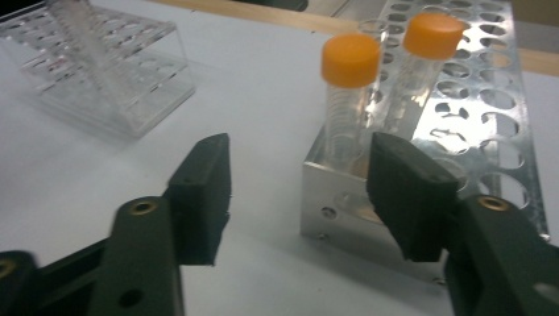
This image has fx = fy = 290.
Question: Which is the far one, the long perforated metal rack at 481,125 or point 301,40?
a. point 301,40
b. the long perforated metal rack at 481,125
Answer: a.

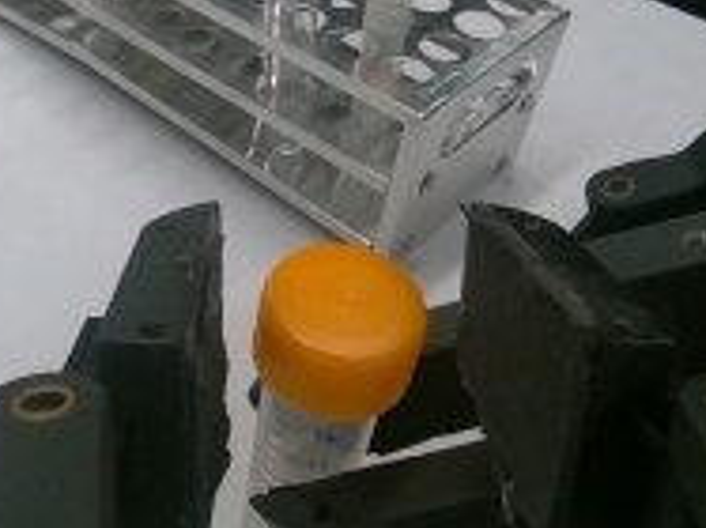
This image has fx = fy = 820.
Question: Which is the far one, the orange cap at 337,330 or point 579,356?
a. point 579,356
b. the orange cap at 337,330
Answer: b.

